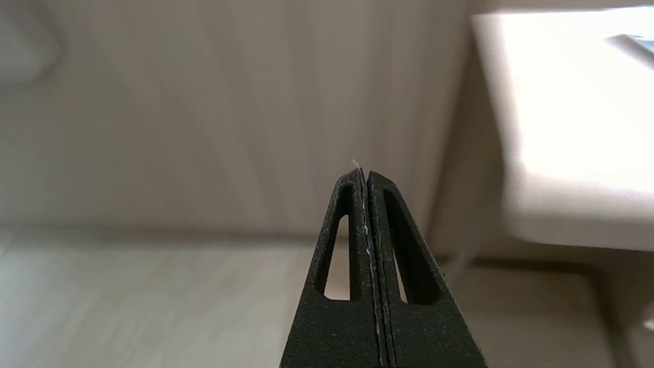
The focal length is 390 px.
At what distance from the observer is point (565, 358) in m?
0.899

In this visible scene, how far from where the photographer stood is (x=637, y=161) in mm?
277

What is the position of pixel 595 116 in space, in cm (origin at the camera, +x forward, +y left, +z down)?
(31.5, -22.2, -5.5)

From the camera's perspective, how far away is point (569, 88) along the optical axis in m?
0.344

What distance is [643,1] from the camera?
36.5cm

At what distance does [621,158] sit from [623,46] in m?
0.130

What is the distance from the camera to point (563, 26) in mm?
397

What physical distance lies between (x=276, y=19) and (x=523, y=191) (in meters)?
0.408

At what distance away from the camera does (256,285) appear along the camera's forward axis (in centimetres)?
101.9

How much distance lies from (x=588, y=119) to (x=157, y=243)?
1.083m

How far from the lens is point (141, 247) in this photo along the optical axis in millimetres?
1110

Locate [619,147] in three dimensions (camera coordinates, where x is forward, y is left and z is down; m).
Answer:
(0.286, -0.221, -0.027)

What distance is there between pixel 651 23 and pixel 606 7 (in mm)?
45

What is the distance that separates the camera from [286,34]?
1.841 ft

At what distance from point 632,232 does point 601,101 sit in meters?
0.113

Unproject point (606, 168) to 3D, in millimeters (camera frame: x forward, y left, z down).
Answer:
(279, -206, -11)

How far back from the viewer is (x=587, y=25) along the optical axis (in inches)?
14.98
